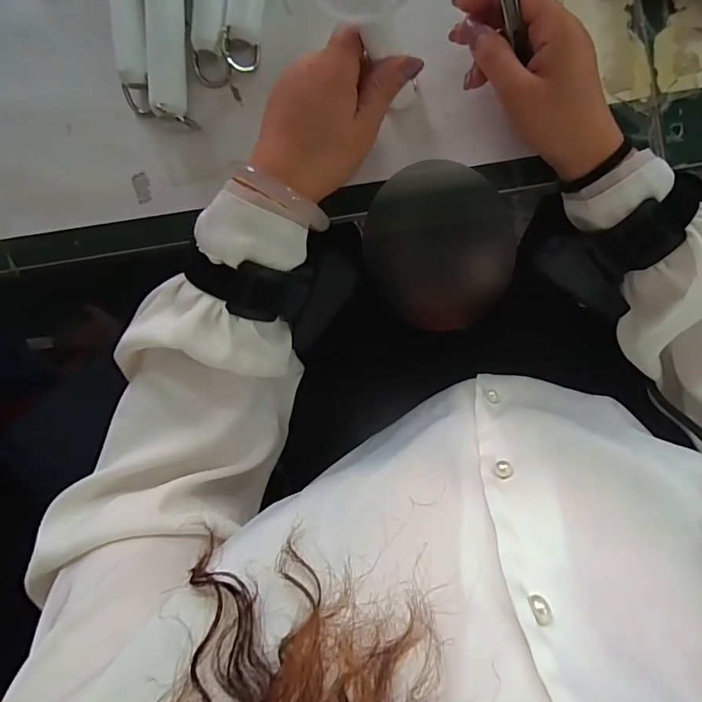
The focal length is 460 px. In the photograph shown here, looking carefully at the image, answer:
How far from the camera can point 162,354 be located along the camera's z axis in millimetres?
304

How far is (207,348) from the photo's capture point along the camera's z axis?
0.915 feet

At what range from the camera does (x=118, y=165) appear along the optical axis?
1.209 feet

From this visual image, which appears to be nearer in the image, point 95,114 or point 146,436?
point 146,436

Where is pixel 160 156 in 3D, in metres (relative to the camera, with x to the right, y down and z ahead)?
(-0.144, -0.154, 0.362)

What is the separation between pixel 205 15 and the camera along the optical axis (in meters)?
0.324

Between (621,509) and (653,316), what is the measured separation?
0.149m

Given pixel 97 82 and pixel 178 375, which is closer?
pixel 178 375

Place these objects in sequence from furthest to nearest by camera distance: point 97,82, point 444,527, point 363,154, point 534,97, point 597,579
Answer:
point 97,82, point 363,154, point 534,97, point 444,527, point 597,579

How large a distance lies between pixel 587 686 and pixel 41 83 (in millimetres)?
504

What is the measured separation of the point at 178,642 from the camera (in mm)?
197

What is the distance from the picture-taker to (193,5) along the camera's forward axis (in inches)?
12.89

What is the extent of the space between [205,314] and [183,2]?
23.7 cm

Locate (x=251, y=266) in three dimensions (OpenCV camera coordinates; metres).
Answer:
(-0.058, -0.054, 0.285)

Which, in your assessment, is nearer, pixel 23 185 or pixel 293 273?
pixel 293 273

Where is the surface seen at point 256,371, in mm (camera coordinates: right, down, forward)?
(-57, 10, 305)

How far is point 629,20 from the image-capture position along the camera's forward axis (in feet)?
0.909

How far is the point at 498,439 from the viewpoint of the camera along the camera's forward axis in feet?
0.868

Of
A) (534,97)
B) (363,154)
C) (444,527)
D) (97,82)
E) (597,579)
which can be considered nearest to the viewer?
(597,579)

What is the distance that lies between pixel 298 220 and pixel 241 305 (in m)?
0.063

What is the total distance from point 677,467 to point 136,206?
1.302ft

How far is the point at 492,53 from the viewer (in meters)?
0.249

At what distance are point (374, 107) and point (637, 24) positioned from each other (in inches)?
8.10
